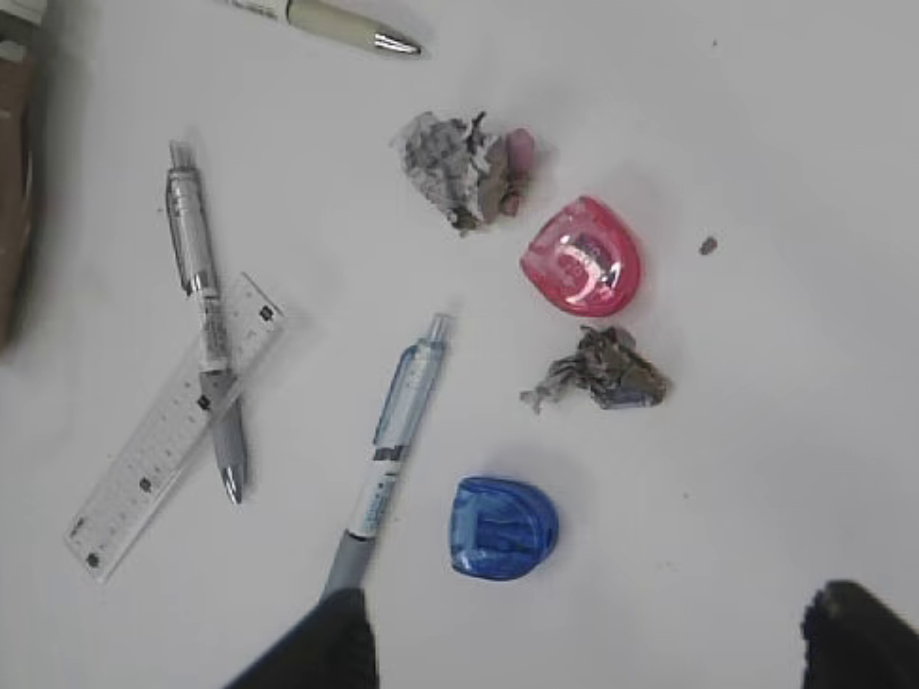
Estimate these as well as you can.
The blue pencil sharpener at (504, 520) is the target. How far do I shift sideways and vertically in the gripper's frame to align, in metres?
left 0.027 metres, down 0.106 metres
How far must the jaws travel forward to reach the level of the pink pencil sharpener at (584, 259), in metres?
0.224 metres
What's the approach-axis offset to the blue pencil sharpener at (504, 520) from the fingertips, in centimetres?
20.1 centimetres
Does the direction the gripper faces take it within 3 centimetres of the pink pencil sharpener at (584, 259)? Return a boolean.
true
